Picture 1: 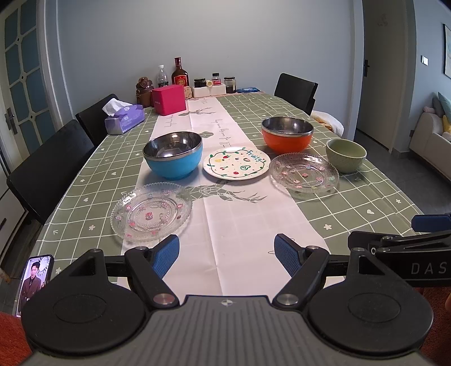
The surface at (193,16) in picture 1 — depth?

90.3 centimetres

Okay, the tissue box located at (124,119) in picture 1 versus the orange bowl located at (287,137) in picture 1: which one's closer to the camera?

The orange bowl

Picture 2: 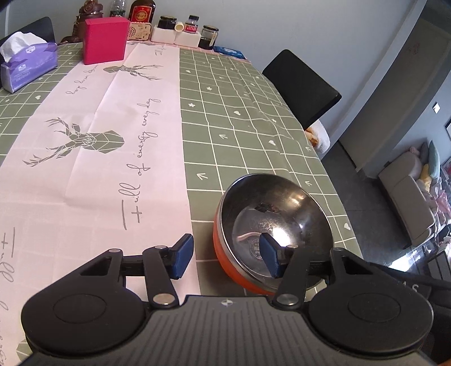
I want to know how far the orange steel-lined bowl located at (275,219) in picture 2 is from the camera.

22.5 centimetres

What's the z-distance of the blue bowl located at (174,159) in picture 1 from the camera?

37.5 centimetres

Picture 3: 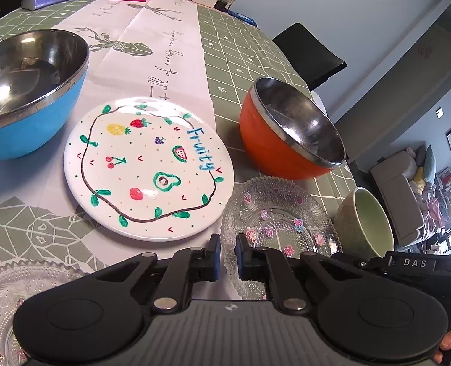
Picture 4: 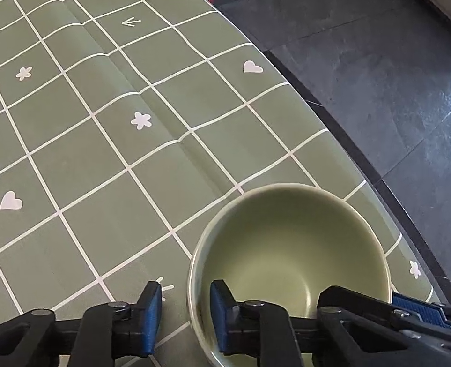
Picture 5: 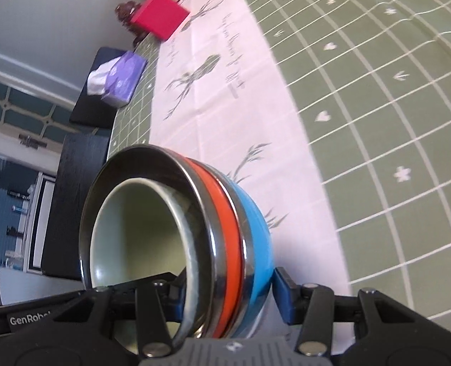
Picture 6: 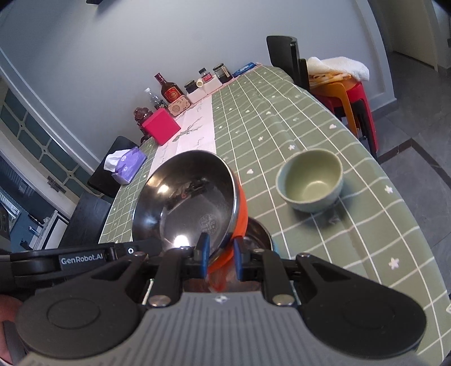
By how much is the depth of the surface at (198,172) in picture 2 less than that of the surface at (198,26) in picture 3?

15.8 centimetres

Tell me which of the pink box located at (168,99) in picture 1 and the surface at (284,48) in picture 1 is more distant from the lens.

The surface at (284,48) in picture 1

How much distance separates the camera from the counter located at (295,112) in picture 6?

46.9 centimetres

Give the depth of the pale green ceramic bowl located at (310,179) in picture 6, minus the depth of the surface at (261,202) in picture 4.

14.9 centimetres

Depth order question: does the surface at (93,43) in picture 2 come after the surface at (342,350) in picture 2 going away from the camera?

Yes

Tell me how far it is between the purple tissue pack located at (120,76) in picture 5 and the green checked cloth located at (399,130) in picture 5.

71.0 centimetres

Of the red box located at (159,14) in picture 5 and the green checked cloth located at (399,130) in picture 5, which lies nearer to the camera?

The green checked cloth

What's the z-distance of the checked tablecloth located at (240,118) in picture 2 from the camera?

42.0 centimetres

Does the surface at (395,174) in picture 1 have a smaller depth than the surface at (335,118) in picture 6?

No

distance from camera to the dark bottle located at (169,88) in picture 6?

102.0 centimetres

